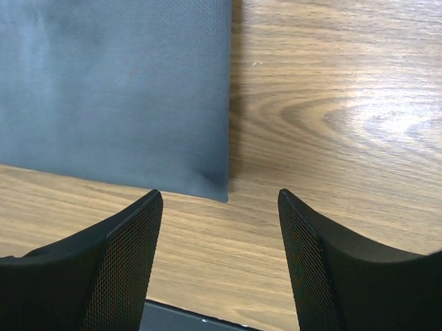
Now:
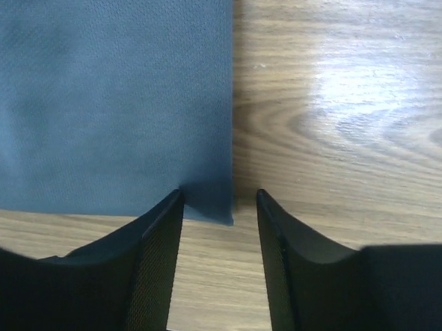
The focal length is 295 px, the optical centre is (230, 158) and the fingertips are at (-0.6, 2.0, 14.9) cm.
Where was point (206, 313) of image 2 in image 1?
[207, 291]
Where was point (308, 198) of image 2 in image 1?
[298, 183]
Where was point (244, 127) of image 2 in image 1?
[243, 115]
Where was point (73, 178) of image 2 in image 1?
[97, 150]
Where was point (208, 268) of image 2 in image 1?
[209, 245]
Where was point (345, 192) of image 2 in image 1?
[332, 179]
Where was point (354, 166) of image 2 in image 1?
[339, 155]
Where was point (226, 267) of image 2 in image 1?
[225, 246]
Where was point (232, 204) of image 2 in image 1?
[228, 184]
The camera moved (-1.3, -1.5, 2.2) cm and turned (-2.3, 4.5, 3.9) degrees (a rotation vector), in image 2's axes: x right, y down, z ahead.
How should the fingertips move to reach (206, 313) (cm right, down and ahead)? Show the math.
Match in image 1: (207, 291)
Lens distortion: small
Without the rotation = (207, 291) rotated by (2.3, -4.5, -3.9) degrees = (193, 280)
Shift in y = 280 - 313 = -33 px
Pixels from centre = 280 - 158 = 122 px
Depth = (focal length * move down - pixels from centre * move ahead) / shift = (295 * (-1.5) - 122 * 2.2) / (-33) = (-442.5 - 268.4) / (-33) = -710.9 / (-33) = 21.5 cm
Right of the camera = (x - centre x) * depth / focal length = (206 - 230) * 21.5 / 295 = -1.7 cm
Down from the camera = (y - centre y) * depth / focal length = (313 - 158) * 21.5 / 295 = 11.3 cm
Offset = (right, down, depth) - fingertips = (-1.7, 11.3, 21.5) - (-0.6, 2.0, 14.9) = (-1.1, 9.3, 6.6) cm
Between the fingers? no
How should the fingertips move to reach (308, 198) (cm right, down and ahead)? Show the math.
Match in image 1: (298, 183)
Lens distortion: small
Without the rotation = (298, 183) rotated by (2.3, -4.5, -3.9) degrees = (275, 167)
Shift in x = 275 - 308 = -33 px
Pixels from centre = 275 - 230 = 45 px
Depth = (focal length * move right - pixels from centre * move ahead) / shift = (295 * (-1.3) - 45 * 2.2) / (-33) = (-383.5 - 99) / (-33) = -482.5 / (-33) = 14.6 cm
Right of the camera = (x - centre x) * depth / focal length = (308 - 230) * 14.6 / 295 = 3.9 cm
Down from the camera = (y - centre y) * depth / focal length = (198 - 158) * 14.6 / 295 = 2.0 cm
Offset = (right, down, depth) - fingertips = (3.9, 2.0, 14.6) - (-0.6, 2.0, 14.9) = (4.5, 0.0, -0.3) cm
Between the fingers? maybe
